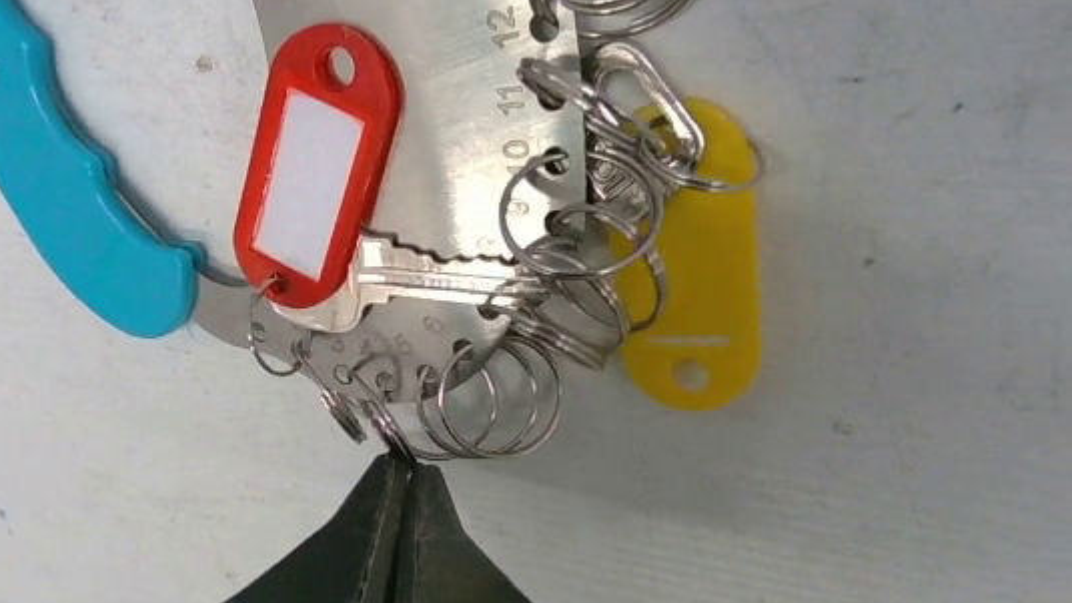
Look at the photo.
Question: The red tag near (331, 99) doesn't move. Which way, right or left, does the yellow tag near (696, 359) need to travel in the image to reach it?
Answer: left

Question: Please say whether the small silver key near (385, 273) appears left or right of the yellow tag near (696, 359) in the photo.
Answer: left

Question: Looking at the frame, which way is the small silver key near (385, 273) from the red tag near (331, 99), up or down?
Answer: down

Question: In the camera image, is the red tag near (331, 99) up or down from the yellow tag near (696, 359)?
Answer: up

